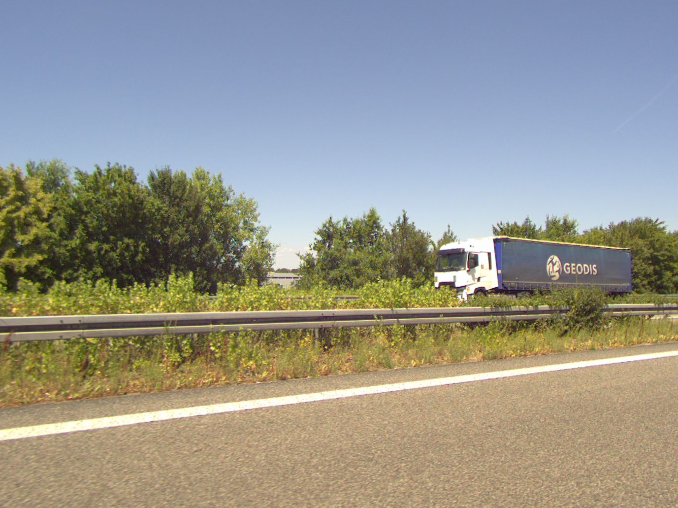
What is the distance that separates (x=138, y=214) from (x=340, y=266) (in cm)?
1466

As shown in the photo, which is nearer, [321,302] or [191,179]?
[321,302]

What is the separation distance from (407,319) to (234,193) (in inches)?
1213

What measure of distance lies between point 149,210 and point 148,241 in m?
1.78

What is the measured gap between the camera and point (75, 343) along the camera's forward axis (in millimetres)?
6591

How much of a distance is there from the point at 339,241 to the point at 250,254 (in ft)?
25.3

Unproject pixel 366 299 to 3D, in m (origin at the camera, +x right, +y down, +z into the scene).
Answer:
(0.52, 0.83, 9.54)

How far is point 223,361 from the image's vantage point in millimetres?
7343

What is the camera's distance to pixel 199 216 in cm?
3133

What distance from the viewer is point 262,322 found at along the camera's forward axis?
7.99m

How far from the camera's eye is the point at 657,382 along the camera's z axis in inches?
272

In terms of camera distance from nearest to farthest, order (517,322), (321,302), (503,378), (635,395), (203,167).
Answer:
(635,395) → (503,378) → (321,302) → (517,322) → (203,167)

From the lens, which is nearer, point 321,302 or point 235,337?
point 235,337

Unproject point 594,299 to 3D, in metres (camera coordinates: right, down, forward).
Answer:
(6.39, 1.10, 12.72)

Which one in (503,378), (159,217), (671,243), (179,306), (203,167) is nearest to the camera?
(503,378)

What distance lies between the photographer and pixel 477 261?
94.3 ft

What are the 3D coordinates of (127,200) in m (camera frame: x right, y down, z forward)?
(-11.90, -2.90, 27.84)

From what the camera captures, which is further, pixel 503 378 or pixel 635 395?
pixel 503 378

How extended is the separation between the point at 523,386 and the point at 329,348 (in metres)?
3.12

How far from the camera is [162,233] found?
29071mm

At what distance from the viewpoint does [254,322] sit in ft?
26.0

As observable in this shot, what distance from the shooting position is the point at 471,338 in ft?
33.5

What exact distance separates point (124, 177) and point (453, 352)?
25.0m
